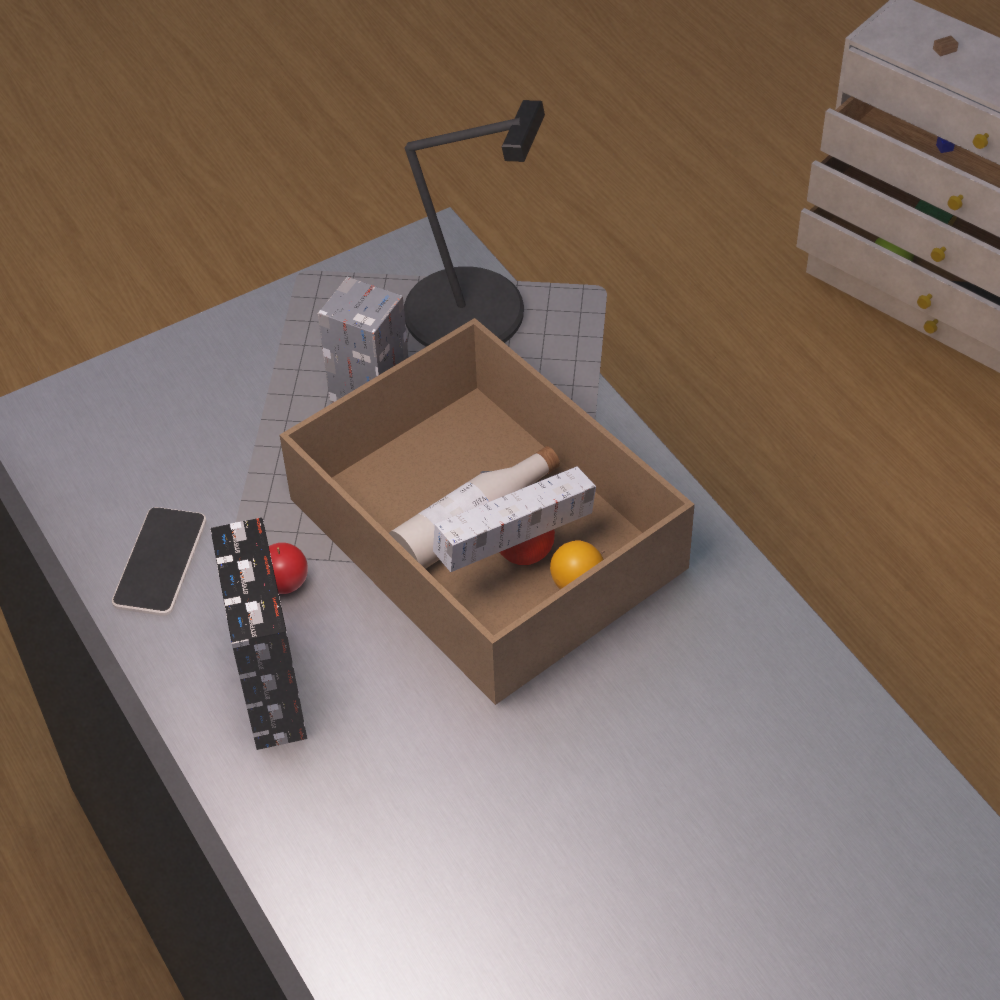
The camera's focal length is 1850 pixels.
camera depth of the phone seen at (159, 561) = 7.3 feet
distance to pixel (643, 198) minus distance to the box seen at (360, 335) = 5.9 feet
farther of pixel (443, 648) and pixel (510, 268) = Pixel (510, 268)
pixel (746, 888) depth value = 6.4 feet
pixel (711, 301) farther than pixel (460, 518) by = 5.6 feet
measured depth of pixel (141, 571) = 7.3 feet
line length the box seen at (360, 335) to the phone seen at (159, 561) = 1.2 feet
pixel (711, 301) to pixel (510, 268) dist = 1.4 feet
